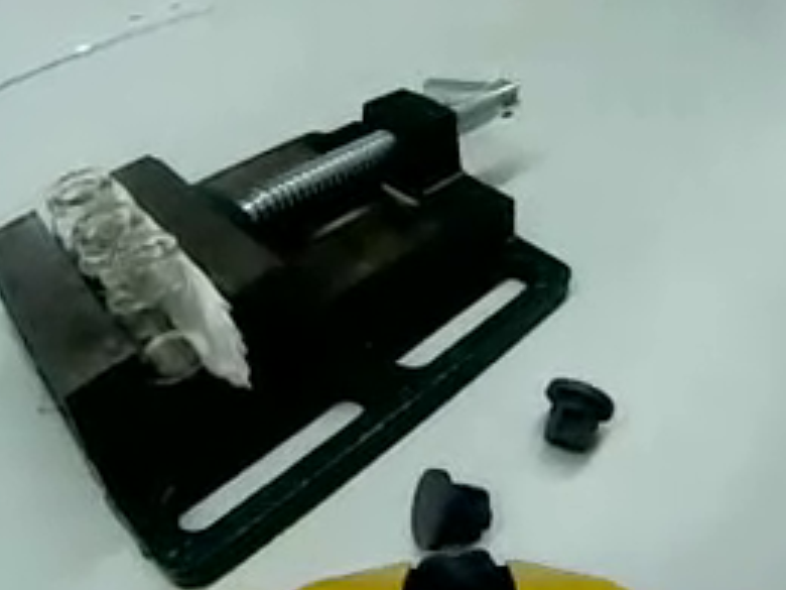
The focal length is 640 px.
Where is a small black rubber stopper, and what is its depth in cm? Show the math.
Location: (445, 509)
Edge pixels: (412, 509), (491, 509)
Span in pixels = 491 - 412 = 79 px
Actual span ≈ 1.7 cm
Depth = focal length × actual span / span in pixels = 640 × 1.7 / 79 = 13.8 cm
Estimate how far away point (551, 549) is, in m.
0.14
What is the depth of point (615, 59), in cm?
38.3
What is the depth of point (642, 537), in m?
0.14
